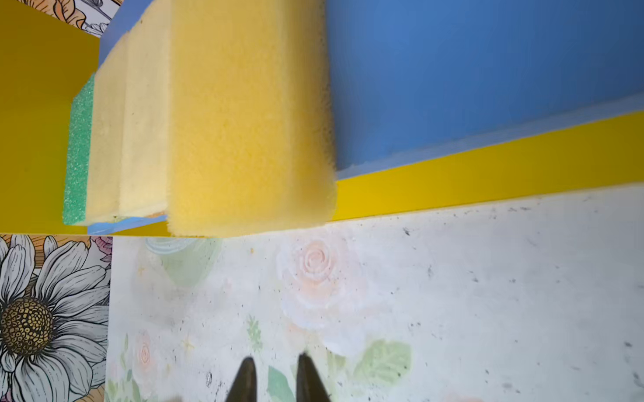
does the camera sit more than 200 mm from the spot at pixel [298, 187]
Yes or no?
no
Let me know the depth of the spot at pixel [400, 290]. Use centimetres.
It's about 23.2 cm away.
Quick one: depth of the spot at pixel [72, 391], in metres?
Roughly 0.518 m.
